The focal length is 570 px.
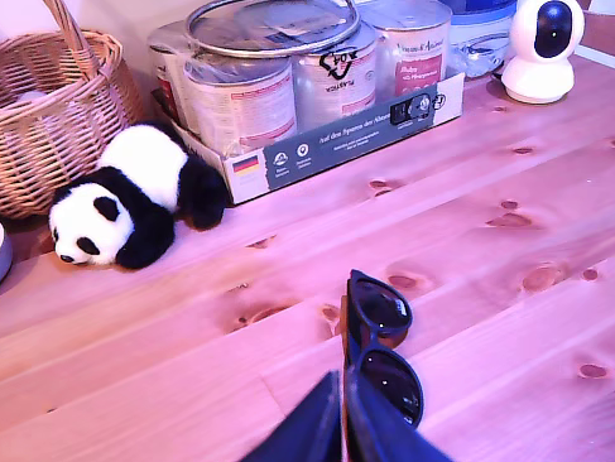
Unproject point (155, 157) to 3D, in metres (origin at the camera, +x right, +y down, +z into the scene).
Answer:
(-0.140, -0.068, 0.537)

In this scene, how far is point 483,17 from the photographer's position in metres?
0.720

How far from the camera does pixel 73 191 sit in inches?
19.88

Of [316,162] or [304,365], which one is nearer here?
[304,365]

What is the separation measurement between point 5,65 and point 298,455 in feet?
2.173

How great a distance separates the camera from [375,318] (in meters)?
0.399

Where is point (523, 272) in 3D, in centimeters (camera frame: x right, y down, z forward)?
(17.7, 3.4, 46.4)

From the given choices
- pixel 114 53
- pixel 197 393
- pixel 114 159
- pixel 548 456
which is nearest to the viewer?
pixel 548 456

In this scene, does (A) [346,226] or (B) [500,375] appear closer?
(B) [500,375]

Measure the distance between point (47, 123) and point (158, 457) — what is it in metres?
0.325

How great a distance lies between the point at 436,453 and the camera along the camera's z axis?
0.089 metres

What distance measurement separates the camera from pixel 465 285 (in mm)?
456

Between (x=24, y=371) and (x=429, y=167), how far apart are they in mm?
421

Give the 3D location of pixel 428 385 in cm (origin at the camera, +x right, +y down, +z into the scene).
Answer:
(8.2, 10.5, 38.1)

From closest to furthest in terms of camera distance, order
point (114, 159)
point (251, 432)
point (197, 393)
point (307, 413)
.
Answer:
point (307, 413) < point (251, 432) < point (197, 393) < point (114, 159)

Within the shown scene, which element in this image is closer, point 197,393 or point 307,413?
point 307,413

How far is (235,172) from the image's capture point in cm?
55.3

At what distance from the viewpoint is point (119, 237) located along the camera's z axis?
500mm

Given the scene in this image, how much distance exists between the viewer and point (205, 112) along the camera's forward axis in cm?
54.4

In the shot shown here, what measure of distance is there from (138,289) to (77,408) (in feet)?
0.390

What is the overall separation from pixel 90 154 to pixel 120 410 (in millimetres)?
277

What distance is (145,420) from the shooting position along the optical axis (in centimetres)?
37.6

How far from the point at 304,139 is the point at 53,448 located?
354mm
